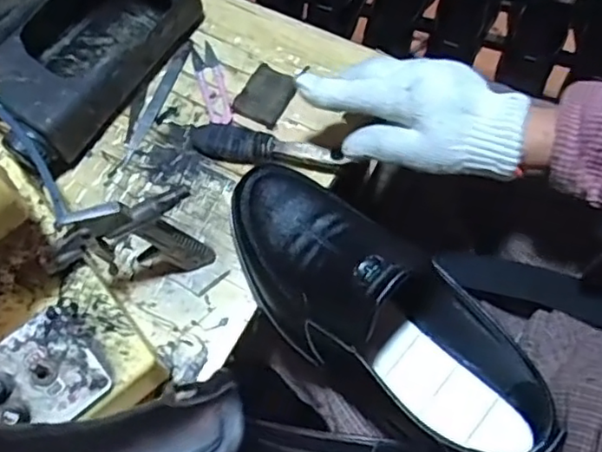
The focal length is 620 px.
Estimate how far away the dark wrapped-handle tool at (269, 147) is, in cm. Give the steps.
Edges: (191, 142), (351, 159)
True size parallel to the image plane ≈ 13.8 cm
Size in pixels = √((351 - 191)² + (159 - 142)²) = 161 px
Distance = focal length · true size / size in pixels = 620 · 13.8 / 161 = 53.1 cm
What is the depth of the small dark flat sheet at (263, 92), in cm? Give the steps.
Edges: (282, 73), (251, 120)
True size parallel to the image plane ≈ 5.1 cm
Size in pixels = √((282 - 251)² + (120 - 73)²) = 56 px
Distance = focal length · true size / size in pixels = 620 · 5.1 / 56 = 56.5 cm
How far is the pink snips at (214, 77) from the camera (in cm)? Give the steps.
Edges: (204, 41), (230, 122)
True size parallel to the image plane ≈ 7.9 cm
Size in pixels = √((230 - 204)² + (122 - 41)²) = 85 px
Distance = focal length · true size / size in pixels = 620 · 7.9 / 85 = 57.6 cm
